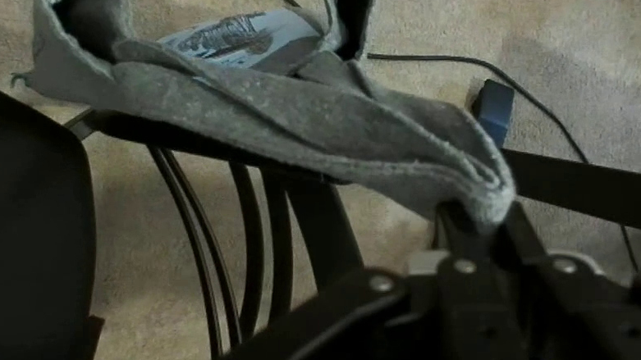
### Based on this photo, what's the distance between the spot at (633,81) and the straps at (396,146)? (in inches) Just the number.
59.3

### What distance is the straps at (396,146) from the camera at? (in inches) Just the number.
6.5

### The spot at (633,81) closer than 80 inches to the lens? True or false?
true

### How far away from the viewer does the spot at (615,11) sit? (in inches) Just the number.
54.8

### how far apart the spot at (17,296) and the spot at (418,56)
(in inches) Just the number.
34.5

### Pick the nearer of the spot at (418,56) and the spot at (17,296).
spot at (17,296)

### Which object, the spot at (570,225) or the spot at (360,135), has more distance to the camera?
spot at (570,225)

